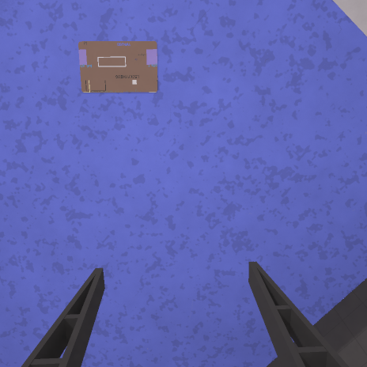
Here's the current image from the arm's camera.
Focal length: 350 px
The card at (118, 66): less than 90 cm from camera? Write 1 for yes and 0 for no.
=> 1
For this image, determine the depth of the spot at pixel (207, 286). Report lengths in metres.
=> 0.459 m
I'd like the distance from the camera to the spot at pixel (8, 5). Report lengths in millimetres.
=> 372 mm
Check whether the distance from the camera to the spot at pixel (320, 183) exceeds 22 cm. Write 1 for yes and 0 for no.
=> 1
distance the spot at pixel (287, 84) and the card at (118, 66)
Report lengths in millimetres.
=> 190 mm
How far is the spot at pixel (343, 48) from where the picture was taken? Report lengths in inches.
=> 15.2 in
